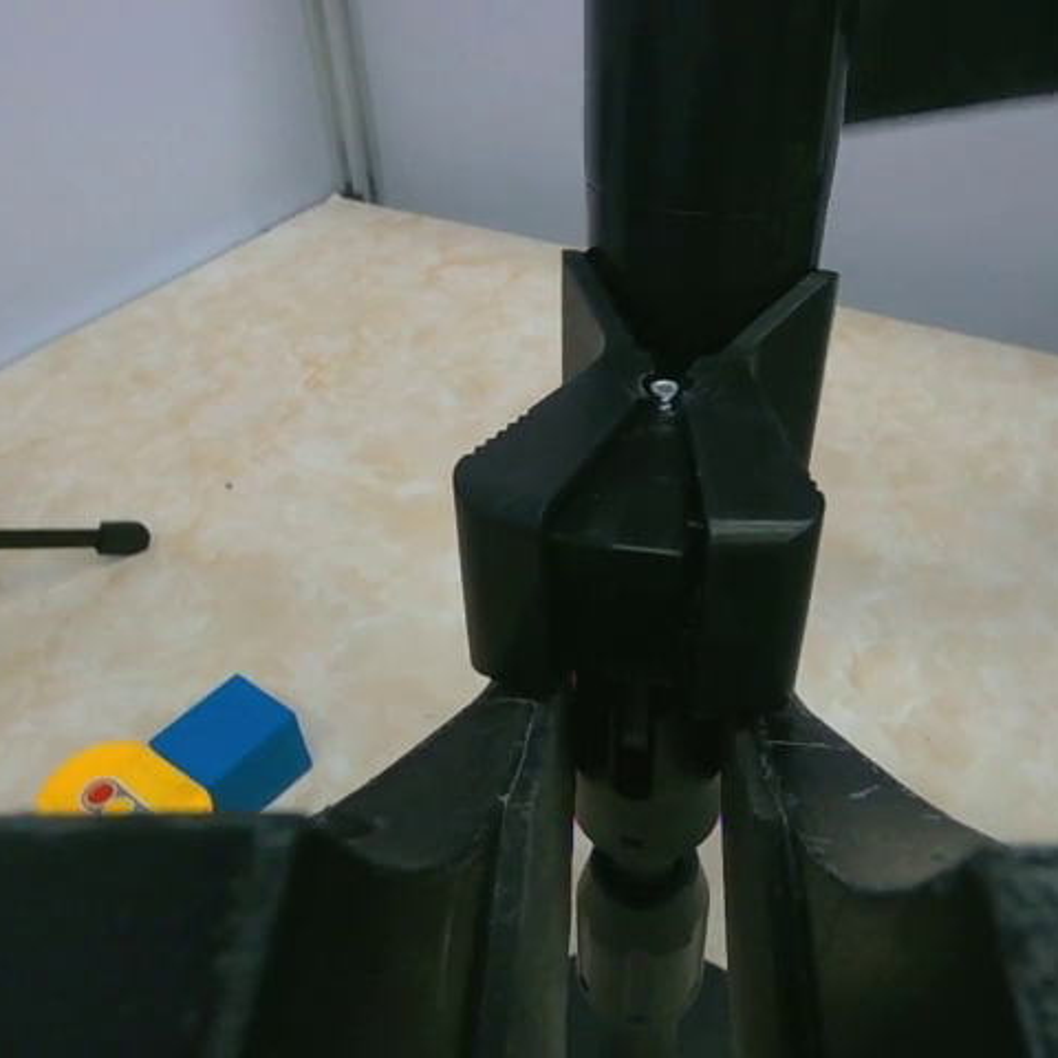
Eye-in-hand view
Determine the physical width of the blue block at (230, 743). Approx. 4.3 centimetres.
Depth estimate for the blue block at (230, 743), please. Approx. 32.4 centimetres.
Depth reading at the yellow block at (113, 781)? Approx. 31.0 centimetres.
